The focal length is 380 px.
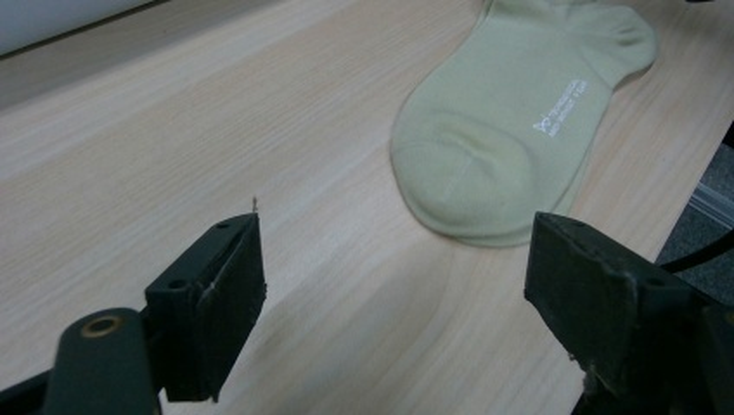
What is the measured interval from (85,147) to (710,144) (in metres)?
0.284

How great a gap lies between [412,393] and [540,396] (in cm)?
4.0

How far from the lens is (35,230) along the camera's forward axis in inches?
4.83

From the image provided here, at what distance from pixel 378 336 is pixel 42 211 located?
0.396ft

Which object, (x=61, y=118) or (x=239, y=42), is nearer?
(x=61, y=118)

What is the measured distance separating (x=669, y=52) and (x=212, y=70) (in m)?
0.264

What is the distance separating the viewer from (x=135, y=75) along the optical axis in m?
0.165

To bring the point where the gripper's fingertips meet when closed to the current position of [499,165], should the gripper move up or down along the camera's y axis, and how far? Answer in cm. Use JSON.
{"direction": "up", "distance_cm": 2.5}

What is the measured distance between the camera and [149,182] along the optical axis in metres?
0.137

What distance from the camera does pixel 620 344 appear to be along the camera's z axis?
0.064 metres

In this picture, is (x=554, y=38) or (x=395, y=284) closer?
(x=395, y=284)

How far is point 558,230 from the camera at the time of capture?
3.29 inches

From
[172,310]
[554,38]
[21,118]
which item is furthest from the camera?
[554,38]

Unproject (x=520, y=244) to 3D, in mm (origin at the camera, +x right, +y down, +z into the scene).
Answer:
(59, 14, 142)

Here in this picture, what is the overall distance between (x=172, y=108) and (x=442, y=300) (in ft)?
0.438

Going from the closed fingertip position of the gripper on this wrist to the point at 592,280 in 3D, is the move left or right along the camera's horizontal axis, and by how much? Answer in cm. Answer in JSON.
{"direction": "right", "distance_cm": 3.3}

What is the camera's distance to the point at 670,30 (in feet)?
0.794

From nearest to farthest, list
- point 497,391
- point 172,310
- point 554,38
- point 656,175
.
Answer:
point 172,310
point 497,391
point 656,175
point 554,38

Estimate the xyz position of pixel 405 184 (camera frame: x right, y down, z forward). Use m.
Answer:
(0.016, -0.009, 0.150)

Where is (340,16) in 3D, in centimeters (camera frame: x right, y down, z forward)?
(-1.4, -10.5, 20.5)

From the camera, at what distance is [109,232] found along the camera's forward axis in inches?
4.93

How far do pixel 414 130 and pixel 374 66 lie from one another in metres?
0.045

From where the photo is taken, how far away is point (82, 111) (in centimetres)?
15.1

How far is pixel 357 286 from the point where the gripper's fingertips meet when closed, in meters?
0.027

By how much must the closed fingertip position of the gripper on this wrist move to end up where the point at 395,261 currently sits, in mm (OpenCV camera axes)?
(0, 13, 19)

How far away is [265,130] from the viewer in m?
0.156

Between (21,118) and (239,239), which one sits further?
(21,118)
